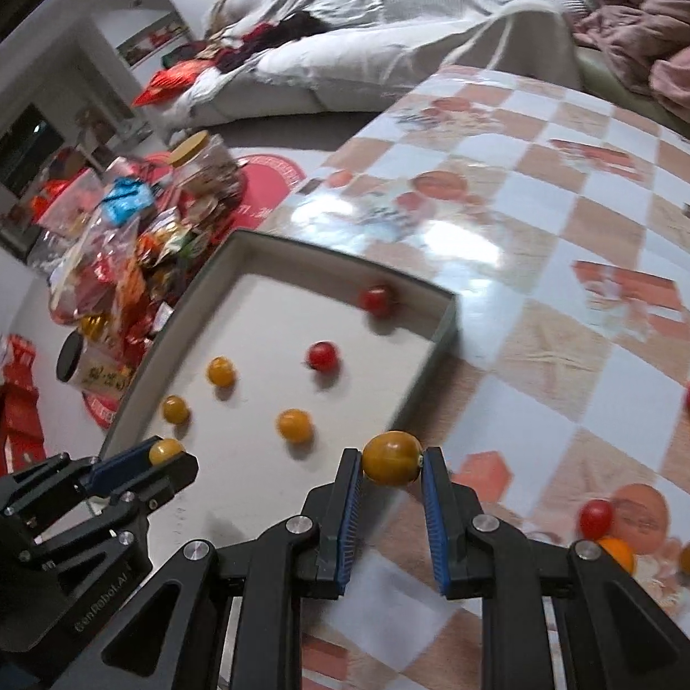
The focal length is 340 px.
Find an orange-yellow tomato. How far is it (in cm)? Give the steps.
Location: (391, 460)
Edges: (388, 485), (394, 431)
Size in the image = √((394 - 388)² + (485 - 431)²) = 54 px
Physical size ≈ 2.0 cm
Depth = focal length × physical size / size in the image = 340 × 2.0 / 54 = 12.6 cm
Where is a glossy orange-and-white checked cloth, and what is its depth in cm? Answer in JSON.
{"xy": [537, 217], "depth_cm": 23.8}
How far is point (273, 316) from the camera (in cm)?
25.5
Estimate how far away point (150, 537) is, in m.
0.208
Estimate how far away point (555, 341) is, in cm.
20.3
